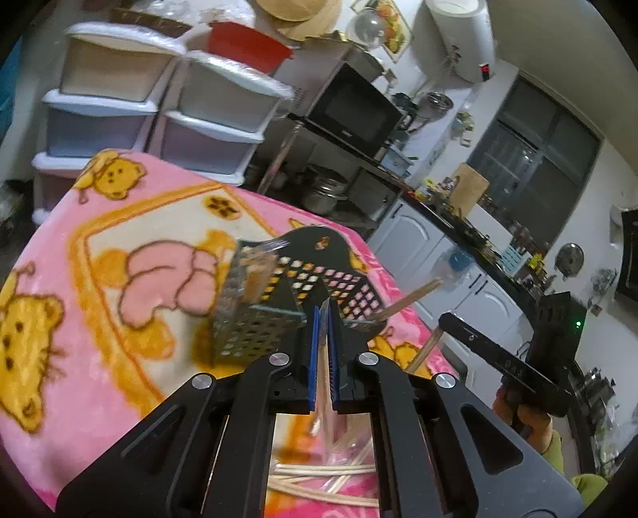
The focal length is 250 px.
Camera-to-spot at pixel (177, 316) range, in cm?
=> 25.2
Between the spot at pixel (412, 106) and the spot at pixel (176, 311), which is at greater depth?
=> spot at pixel (412, 106)
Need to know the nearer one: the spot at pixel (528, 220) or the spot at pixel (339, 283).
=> spot at pixel (339, 283)
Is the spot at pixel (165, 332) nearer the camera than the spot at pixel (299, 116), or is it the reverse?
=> spot at pixel (165, 332)
